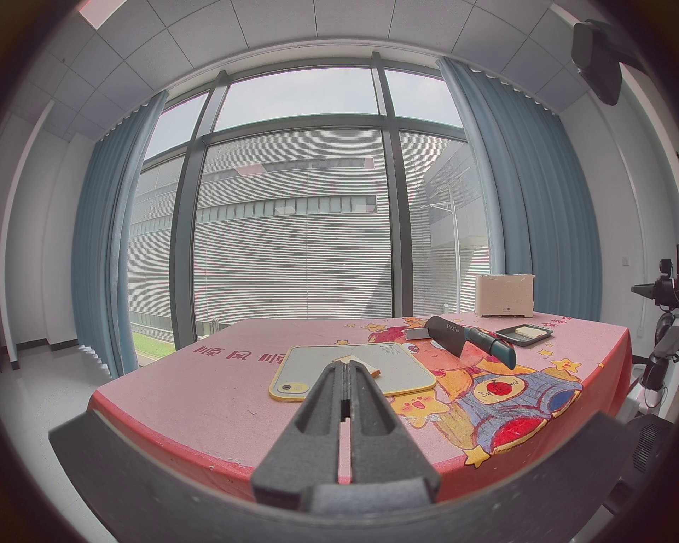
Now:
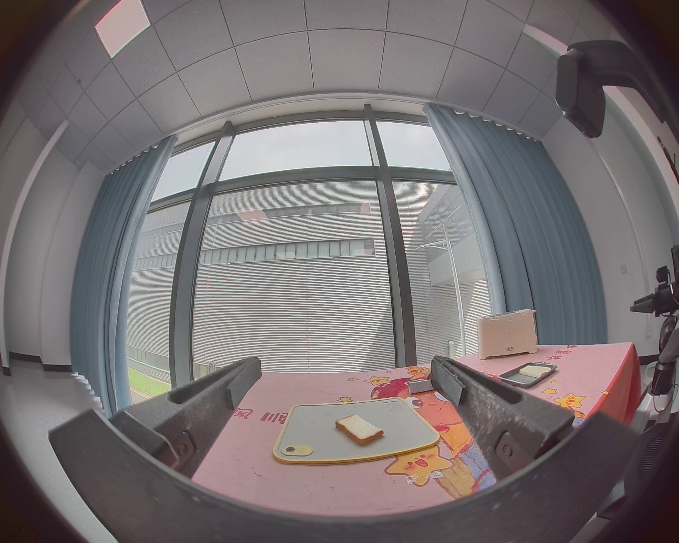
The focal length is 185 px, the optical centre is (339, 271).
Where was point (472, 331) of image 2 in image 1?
[468, 297]
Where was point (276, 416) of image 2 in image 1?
[273, 357]
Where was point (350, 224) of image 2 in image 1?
[352, 178]
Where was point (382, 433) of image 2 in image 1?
[379, 373]
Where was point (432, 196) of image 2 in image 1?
[440, 155]
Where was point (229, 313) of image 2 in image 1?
[229, 268]
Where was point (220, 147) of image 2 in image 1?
[215, 97]
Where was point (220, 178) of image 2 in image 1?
[215, 129]
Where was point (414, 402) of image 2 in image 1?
[410, 348]
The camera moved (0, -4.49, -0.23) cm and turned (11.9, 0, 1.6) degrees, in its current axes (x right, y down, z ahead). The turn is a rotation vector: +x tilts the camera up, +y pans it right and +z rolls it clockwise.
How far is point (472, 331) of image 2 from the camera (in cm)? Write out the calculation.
Match in image 1: (468, 297)
Lens distortion: too large to triangulate
Depth ≈ 97.8 cm
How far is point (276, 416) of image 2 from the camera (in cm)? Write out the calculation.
Match in image 1: (273, 357)
Lens distortion: too large to triangulate
Depth ≈ 31.0 cm
